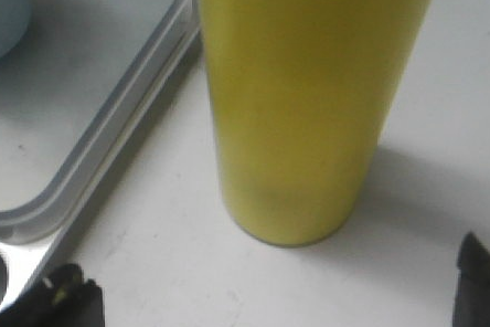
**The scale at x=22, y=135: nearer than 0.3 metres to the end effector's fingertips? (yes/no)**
yes

